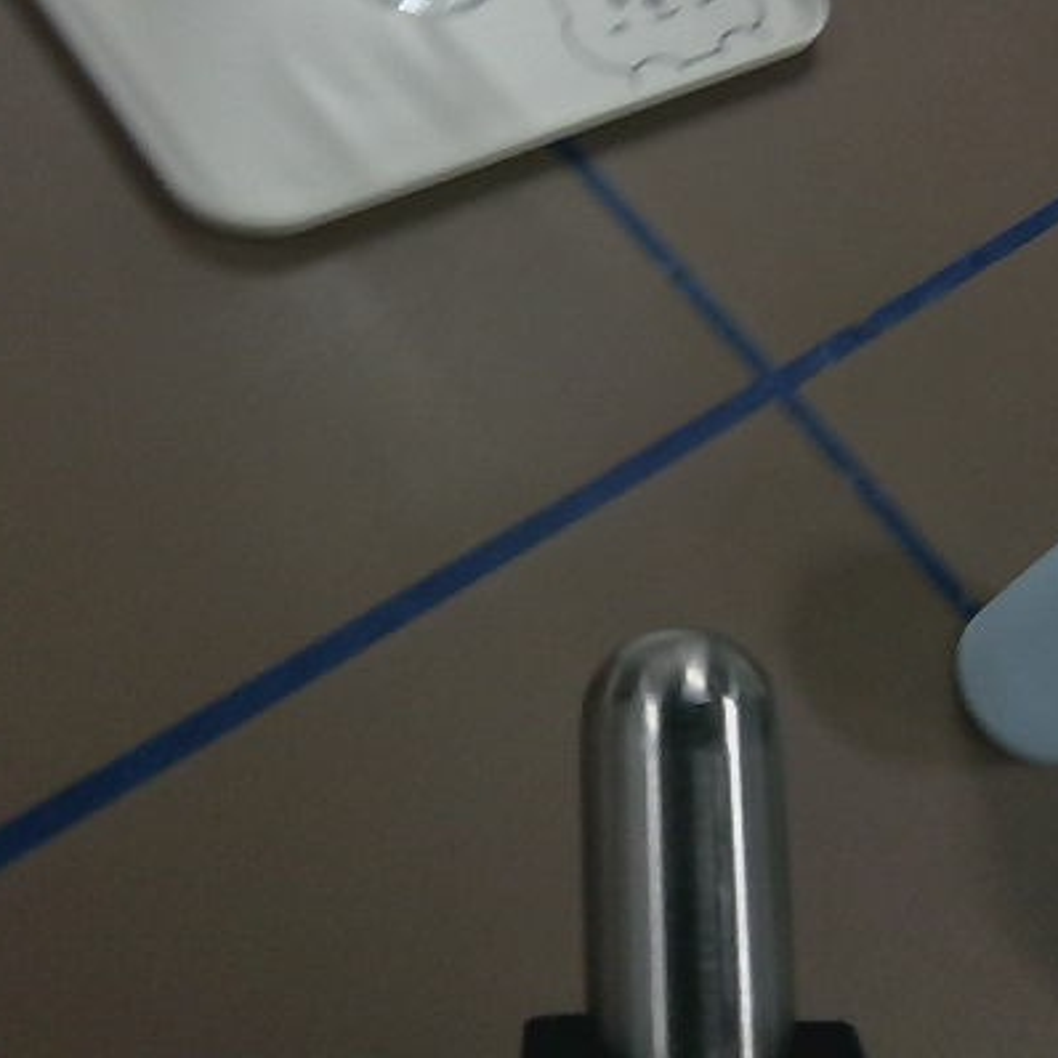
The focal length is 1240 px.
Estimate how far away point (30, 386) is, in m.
0.35
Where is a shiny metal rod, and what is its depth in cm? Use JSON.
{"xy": [689, 931], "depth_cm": 11.4}
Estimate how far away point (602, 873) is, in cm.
12.2
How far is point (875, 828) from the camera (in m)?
0.38
